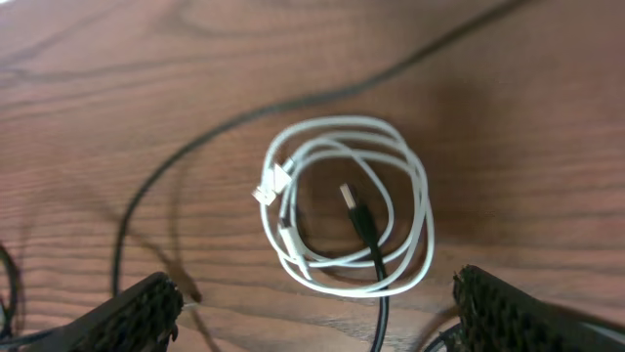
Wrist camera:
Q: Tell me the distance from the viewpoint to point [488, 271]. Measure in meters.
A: 0.157 m
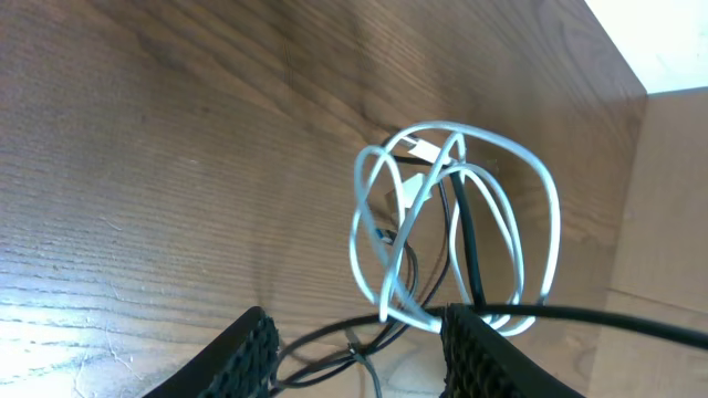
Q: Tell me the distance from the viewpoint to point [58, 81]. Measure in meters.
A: 0.195 m
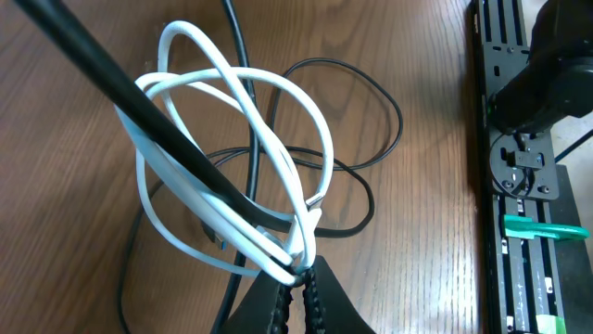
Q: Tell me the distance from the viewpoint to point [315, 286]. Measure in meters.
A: 0.072 m
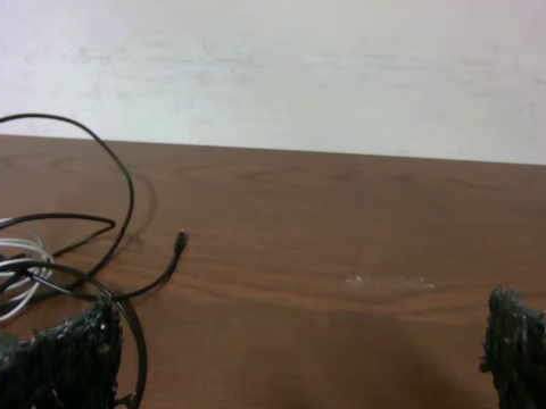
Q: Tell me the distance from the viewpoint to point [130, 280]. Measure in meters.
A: 0.365 m
